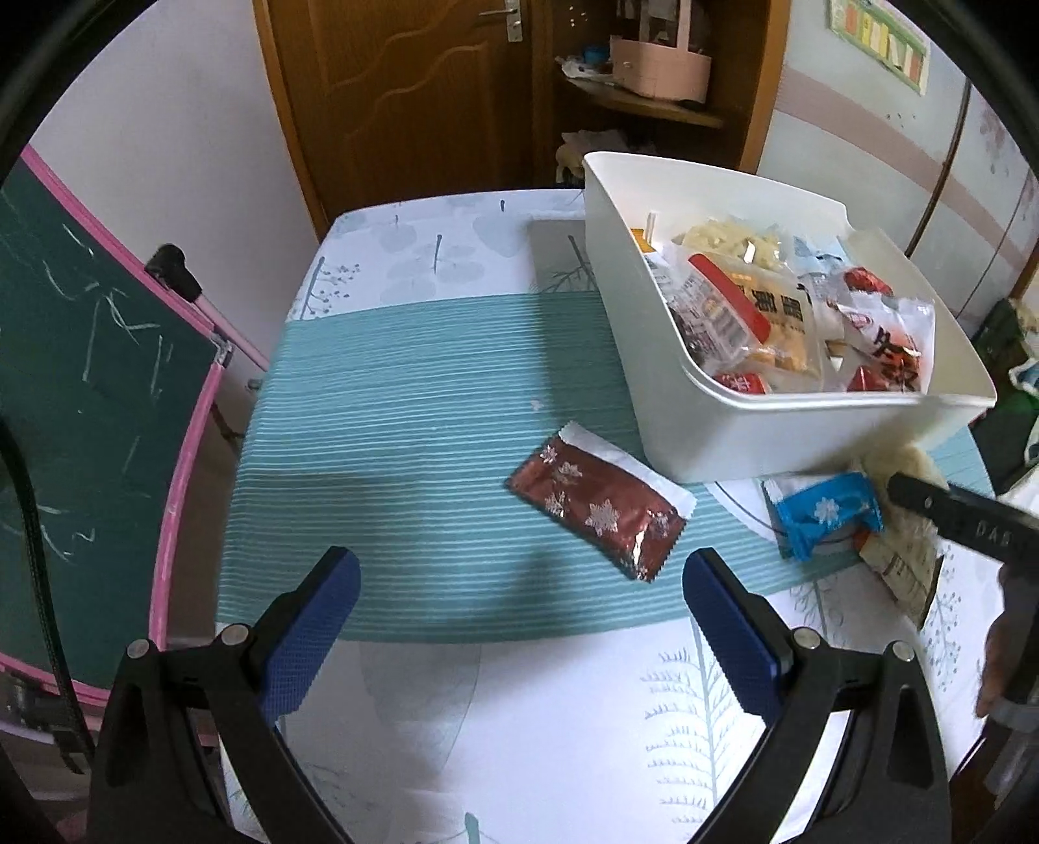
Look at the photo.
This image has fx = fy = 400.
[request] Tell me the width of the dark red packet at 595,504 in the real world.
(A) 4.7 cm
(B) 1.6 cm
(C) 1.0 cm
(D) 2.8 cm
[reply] (A) 4.7 cm
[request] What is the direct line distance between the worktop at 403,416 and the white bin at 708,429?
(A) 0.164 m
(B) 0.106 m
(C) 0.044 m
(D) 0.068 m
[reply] (A) 0.164 m
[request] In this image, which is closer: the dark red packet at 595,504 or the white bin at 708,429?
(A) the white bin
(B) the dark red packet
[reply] (A) the white bin
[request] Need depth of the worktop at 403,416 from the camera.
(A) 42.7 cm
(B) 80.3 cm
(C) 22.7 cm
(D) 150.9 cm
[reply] (C) 22.7 cm
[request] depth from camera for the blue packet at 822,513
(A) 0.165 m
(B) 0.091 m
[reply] (A) 0.165 m
